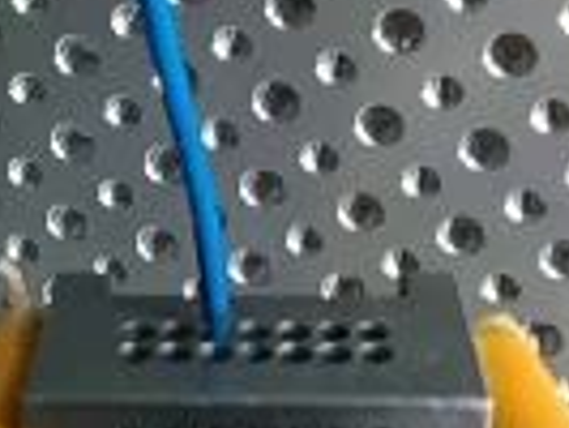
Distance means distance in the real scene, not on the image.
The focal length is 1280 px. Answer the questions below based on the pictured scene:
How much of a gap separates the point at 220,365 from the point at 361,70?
0.131 meters

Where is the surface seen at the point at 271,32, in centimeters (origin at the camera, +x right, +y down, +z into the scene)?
(-0.2, -3.4, 23.7)

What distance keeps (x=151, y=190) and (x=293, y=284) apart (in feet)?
0.116

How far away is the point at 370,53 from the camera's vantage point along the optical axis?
23.5 cm

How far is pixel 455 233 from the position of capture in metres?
0.257

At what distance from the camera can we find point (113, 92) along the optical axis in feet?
0.824

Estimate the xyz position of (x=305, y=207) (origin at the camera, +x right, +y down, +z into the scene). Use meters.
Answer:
(0.004, -0.001, 0.257)

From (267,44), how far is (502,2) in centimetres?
4.4

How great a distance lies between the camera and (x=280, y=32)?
237 mm

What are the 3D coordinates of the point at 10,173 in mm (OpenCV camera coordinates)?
(-57, -9, 268)

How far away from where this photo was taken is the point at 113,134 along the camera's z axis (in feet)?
0.843

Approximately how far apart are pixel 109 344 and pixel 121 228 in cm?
15.2

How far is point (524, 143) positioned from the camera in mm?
239

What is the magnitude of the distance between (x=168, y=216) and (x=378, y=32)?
2.42 inches

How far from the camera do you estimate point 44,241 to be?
0.276 meters

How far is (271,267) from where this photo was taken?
267mm

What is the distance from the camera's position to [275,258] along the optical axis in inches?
10.44
